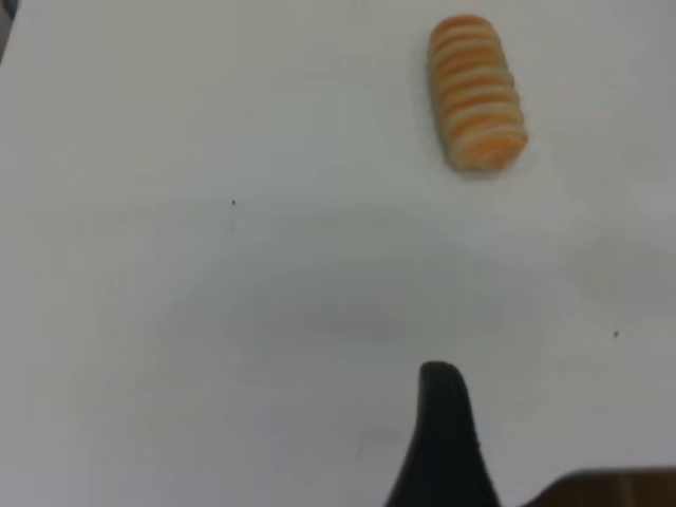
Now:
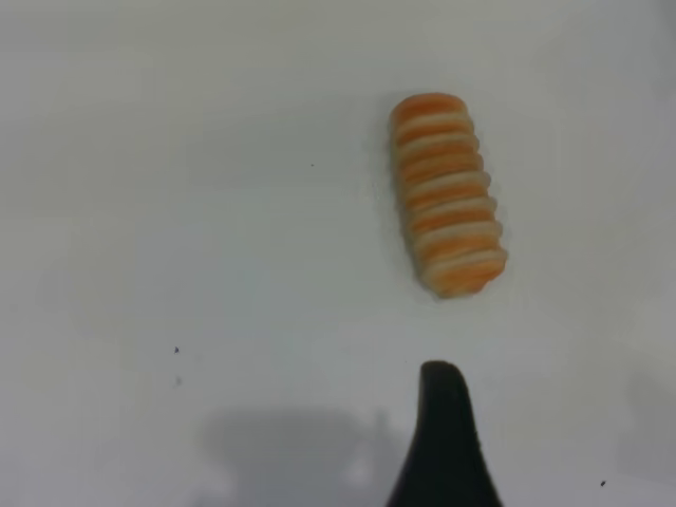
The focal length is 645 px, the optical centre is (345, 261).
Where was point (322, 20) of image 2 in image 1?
out of view
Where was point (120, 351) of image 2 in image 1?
[183, 200]
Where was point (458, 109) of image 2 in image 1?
[488, 26]
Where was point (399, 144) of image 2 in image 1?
[436, 51]
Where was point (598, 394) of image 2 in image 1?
[611, 261]
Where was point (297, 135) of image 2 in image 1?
[348, 54]
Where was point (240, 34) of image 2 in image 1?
out of view
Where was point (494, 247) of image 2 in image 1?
[517, 124]
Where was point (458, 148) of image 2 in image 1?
[487, 51]
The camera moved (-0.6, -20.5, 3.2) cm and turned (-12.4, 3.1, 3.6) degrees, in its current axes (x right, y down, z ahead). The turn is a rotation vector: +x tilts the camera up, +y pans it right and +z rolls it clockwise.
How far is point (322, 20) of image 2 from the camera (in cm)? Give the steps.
In image 1: out of view, so can't triangulate
Estimated depth: about 51.2 cm
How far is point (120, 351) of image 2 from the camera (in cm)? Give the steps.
In image 1: (183, 200)
Lens distortion: small
With the camera's turn undone = (183, 200) rotated by (12.4, -3.1, -3.6) degrees = (129, 64)
Parallax in y = 64 - 351 = -287 px
Pixels from centre = 64 - 261 = -197 px
Depth = (focal length * move down - pixels from centre * move ahead) / parallax = (645 * (-20.5) - (-197) * 3.2) / (-287) = (-13222.5 - (-630.4)) / (-287) = -12592.1 / (-287) = 43.9 cm
